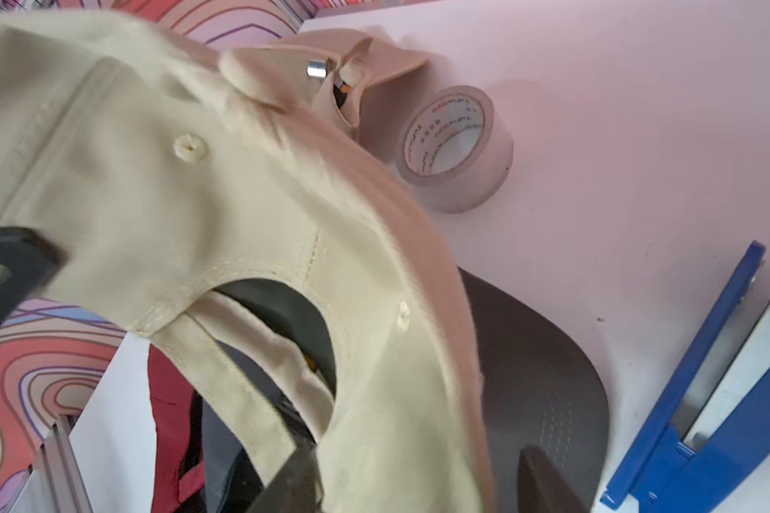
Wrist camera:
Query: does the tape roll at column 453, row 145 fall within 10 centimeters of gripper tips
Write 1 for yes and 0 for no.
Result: 0
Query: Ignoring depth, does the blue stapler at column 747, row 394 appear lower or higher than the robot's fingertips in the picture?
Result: higher
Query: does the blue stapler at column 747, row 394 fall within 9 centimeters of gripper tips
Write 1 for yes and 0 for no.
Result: 0
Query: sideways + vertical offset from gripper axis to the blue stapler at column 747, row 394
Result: 16.1 centimeters right / 7.1 centimeters down
